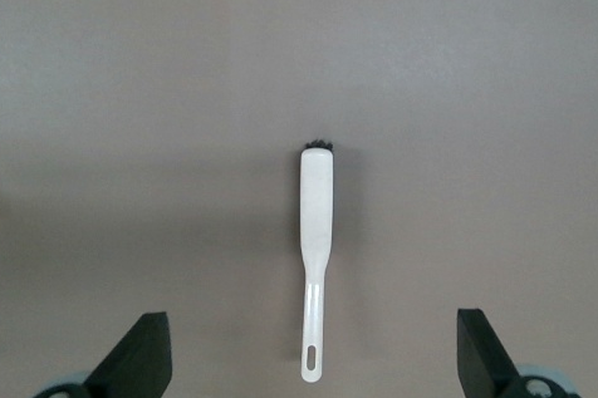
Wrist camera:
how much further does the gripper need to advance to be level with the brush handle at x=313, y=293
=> The axial distance from the jaws to the brush handle at x=313, y=293 is 0.403 m.
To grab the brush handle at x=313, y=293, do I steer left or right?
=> Measured against the claw, the brush handle at x=313, y=293 lies left.
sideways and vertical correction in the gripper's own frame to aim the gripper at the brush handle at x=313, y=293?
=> Aligning the claw with the brush handle at x=313, y=293 in the gripper's frame takes 0.025 m left and 0.171 m down.
